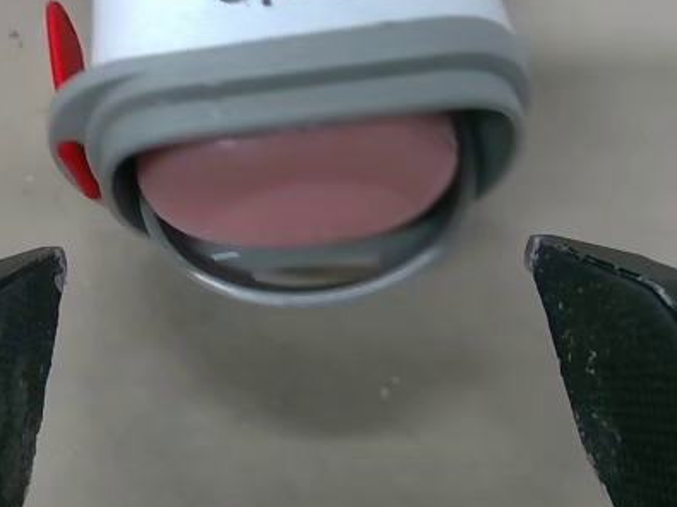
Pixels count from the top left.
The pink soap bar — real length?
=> Approx. 4.4 centimetres
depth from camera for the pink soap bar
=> Approx. 9.7 centimetres
